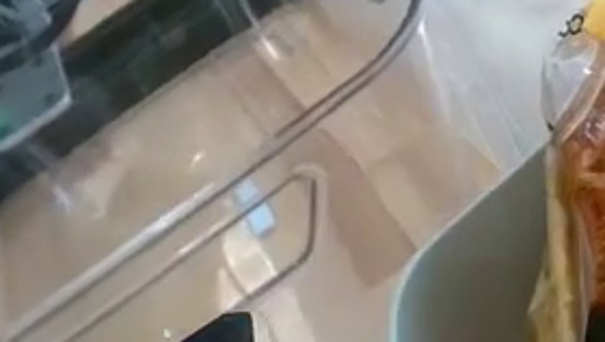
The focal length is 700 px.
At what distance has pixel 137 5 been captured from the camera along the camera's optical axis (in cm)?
43.0

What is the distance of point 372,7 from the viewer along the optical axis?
13.78 inches

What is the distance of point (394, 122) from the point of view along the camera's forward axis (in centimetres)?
28.7

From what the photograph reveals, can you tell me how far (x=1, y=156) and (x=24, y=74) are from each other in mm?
47

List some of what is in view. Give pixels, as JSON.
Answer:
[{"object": "white box", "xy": [485, 308]}]

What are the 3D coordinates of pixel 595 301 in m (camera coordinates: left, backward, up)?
(-0.045, -0.103, -0.020)

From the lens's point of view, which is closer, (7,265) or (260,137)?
(260,137)

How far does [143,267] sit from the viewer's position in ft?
0.99

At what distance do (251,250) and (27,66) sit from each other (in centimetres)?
20.0

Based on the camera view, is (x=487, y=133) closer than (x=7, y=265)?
Yes

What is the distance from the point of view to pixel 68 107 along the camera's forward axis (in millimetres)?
387

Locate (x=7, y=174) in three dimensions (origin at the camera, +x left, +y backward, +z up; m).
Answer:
(0.156, -0.391, -0.003)

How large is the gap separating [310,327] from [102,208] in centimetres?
14.7

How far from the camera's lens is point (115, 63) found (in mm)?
403

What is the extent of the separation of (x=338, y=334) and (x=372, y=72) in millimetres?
130

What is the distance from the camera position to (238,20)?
0.40 meters

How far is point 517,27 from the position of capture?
293 mm

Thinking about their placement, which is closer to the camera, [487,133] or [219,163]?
[487,133]
